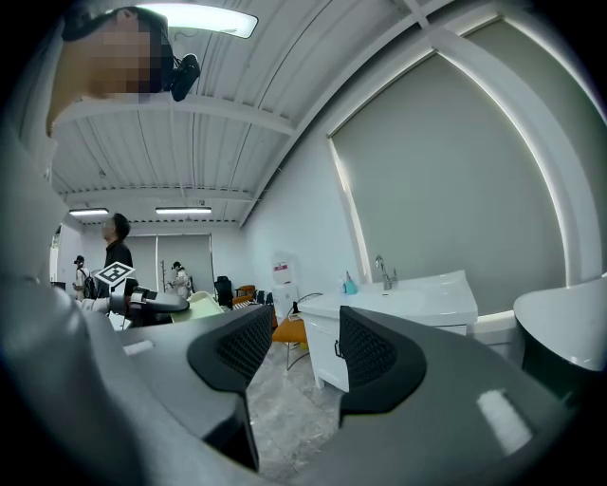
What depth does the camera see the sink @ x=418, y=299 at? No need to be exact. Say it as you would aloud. Fifty-nine centimetres.
